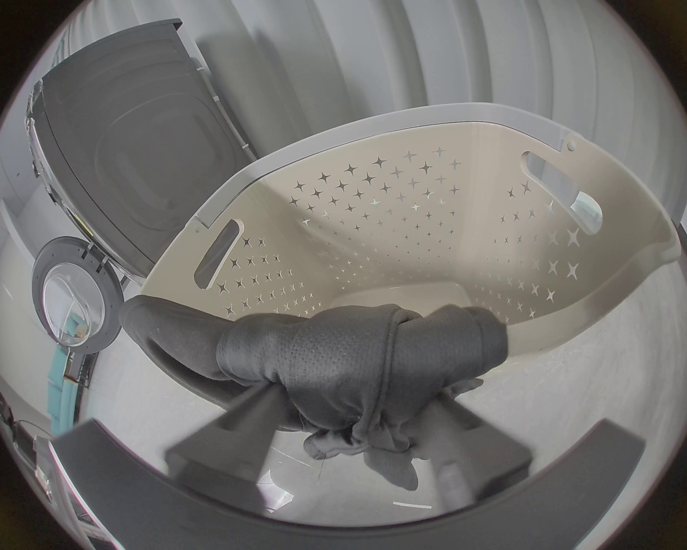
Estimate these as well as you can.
Query: How far off is pixel x=180, y=204 from pixel x=443, y=161? (Unit: millimetres) Leave out the unit.
Result: 459
Query: How far is pixel x=486, y=186 from where the picture was taken? (Unit: millimetres) Leave out the unit.
Result: 197
Query: Checking: how far is pixel x=214, y=208 from my camera right now? (Unit: millimetres) Leave out the unit.
Result: 203
Query: What's the 3D distance pixel x=214, y=208 to pixel x=350, y=259? (Unit: millimetres) Leave out the unit.
Result: 258
